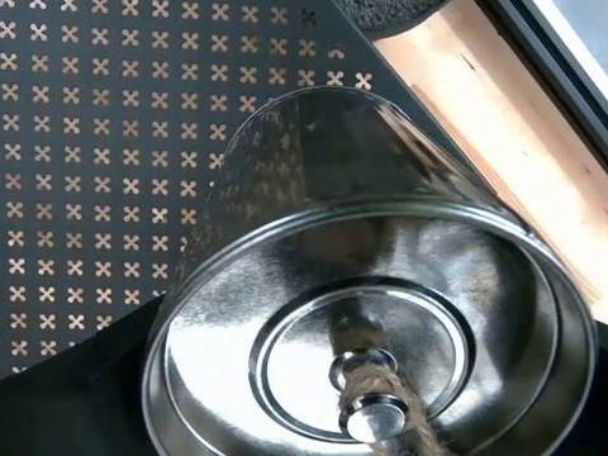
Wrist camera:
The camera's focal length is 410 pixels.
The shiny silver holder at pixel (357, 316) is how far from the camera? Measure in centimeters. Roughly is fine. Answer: Roughly 8 cm.
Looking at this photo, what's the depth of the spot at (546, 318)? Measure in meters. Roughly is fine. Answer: Roughly 0.08 m.
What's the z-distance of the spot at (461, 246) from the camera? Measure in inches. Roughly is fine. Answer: Roughly 3 in.
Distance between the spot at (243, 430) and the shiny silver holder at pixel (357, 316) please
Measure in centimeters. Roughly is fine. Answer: Roughly 4 cm.
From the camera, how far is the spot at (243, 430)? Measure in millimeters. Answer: Roughly 91 mm.
